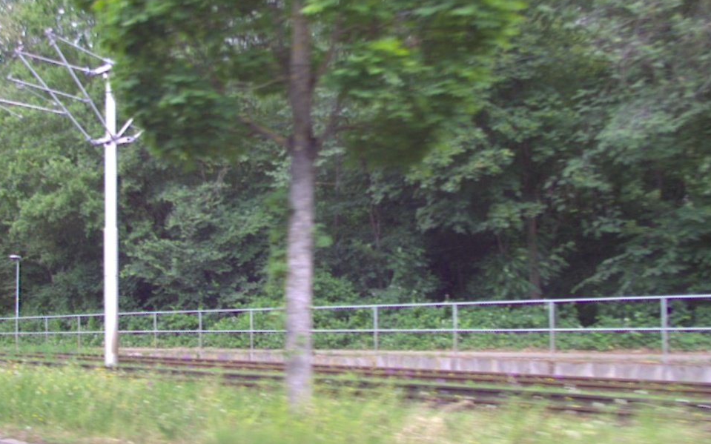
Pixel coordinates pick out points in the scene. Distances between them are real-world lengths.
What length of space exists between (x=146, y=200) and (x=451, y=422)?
23.6m

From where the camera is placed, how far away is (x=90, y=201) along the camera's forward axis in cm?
2608

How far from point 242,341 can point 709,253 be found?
514 inches

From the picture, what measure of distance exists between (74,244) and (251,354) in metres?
12.7

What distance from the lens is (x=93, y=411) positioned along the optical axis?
7.89 meters

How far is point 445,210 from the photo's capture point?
2029 centimetres

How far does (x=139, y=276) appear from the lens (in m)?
26.7

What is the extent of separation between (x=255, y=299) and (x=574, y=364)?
12658mm

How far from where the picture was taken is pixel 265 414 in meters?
7.74

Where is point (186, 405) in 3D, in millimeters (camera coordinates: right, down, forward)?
(-1806, 1904, 7646)

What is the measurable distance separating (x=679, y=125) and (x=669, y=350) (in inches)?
191

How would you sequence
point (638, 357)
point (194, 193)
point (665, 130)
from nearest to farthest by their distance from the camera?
point (665, 130) → point (638, 357) → point (194, 193)

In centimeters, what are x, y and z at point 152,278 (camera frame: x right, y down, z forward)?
(-755, 198, 2678)

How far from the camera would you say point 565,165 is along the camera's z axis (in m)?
18.8

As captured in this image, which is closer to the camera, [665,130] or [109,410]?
[109,410]

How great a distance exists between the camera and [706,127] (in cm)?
1899

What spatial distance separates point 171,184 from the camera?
93.0 ft

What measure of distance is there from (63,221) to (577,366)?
60.7 ft

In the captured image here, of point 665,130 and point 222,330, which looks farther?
point 222,330

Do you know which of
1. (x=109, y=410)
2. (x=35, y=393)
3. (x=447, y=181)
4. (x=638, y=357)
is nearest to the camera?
(x=109, y=410)

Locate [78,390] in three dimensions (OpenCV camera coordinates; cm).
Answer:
(-350, 206, 887)

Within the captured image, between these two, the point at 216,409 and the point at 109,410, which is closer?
the point at 216,409

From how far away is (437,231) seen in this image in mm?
20245
